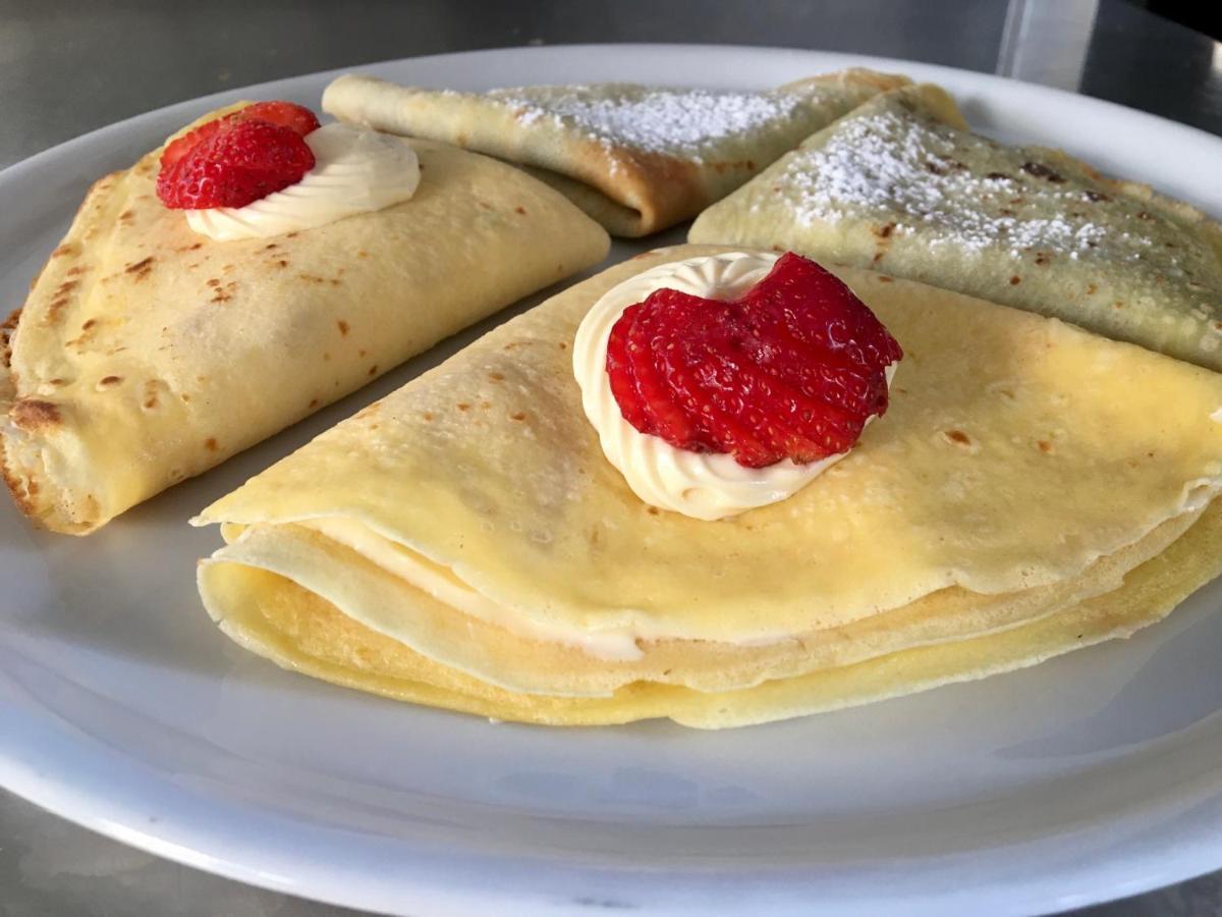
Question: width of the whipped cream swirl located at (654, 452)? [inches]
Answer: 1.9

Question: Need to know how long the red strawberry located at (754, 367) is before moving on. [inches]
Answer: 1.8

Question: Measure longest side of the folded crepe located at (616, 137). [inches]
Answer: 5.7

